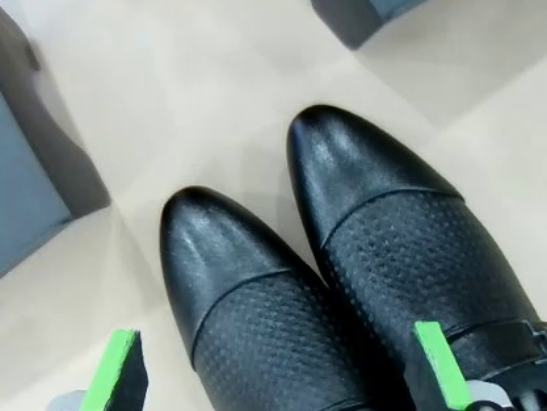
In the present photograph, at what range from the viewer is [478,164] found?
0.259 m

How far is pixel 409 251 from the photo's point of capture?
0.203m

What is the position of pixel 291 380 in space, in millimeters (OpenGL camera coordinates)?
(8, -73, -190)

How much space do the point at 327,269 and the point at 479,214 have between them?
0.331 feet

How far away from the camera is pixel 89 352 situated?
0.882 feet

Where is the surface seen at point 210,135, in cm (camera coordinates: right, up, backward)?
(-3.7, 4.1, -27.9)

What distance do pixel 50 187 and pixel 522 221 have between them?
0.846 feet

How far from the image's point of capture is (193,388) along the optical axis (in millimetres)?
260

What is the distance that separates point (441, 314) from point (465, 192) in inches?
3.88

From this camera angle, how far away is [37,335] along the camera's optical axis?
0.274 m

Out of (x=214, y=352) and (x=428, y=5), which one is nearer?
(x=214, y=352)

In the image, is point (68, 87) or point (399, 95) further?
point (68, 87)

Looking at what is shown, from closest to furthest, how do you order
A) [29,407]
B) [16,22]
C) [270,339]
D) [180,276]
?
[270,339]
[180,276]
[29,407]
[16,22]

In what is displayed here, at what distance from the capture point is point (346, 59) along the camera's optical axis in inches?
10.88

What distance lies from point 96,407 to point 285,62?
23.0cm

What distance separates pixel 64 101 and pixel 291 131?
16.0 centimetres

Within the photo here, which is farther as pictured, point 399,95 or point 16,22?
point 16,22

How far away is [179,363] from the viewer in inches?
10.35

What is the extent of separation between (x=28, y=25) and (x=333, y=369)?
12.42 inches

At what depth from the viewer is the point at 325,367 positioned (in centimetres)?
19.0

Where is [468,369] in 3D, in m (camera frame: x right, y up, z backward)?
(0.073, -0.062, -0.161)

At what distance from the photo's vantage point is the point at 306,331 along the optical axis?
20.2 cm

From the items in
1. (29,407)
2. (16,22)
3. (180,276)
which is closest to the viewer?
(180,276)
